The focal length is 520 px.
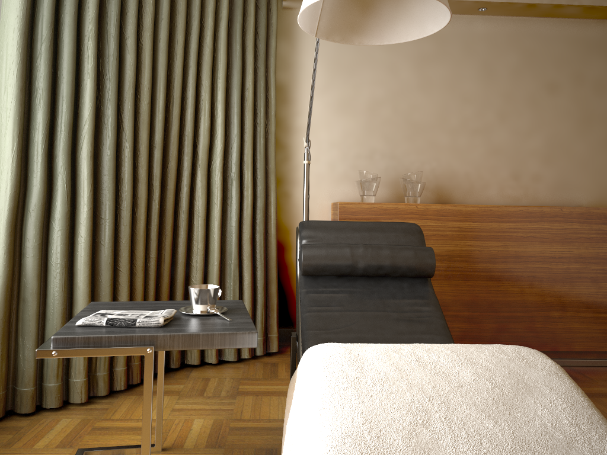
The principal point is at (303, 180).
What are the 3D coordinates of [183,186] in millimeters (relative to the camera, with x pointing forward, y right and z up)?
(2736, -627, -31)

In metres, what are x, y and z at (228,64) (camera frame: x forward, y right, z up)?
(2.97, -0.43, 0.66)

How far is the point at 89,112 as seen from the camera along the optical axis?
2279mm

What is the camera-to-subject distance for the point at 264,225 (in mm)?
3039

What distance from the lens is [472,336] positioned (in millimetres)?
2921

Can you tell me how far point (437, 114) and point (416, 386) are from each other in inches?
101

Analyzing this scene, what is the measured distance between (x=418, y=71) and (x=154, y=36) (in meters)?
1.71

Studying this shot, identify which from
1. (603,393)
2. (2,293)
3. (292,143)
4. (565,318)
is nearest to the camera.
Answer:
(2,293)

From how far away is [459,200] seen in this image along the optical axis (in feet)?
11.2

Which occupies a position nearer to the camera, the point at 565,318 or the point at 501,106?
the point at 565,318

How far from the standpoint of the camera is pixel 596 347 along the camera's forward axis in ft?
9.68

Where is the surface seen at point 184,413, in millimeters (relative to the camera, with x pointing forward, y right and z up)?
(2151, -491, -960)

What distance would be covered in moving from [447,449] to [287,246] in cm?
242

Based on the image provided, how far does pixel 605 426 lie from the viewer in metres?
1.02

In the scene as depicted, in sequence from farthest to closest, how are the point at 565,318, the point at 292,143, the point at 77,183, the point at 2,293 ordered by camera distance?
the point at 292,143, the point at 565,318, the point at 77,183, the point at 2,293

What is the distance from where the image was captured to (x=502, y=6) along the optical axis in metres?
3.33

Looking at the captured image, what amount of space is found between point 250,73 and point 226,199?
0.74 m

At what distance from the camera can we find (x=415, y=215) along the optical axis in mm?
2947

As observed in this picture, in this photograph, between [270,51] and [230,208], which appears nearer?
[230,208]

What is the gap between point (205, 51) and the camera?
2.83 m

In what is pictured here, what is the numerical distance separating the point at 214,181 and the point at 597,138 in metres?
2.53

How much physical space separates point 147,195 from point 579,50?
9.61ft

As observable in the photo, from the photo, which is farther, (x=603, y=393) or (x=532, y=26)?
(x=532, y=26)
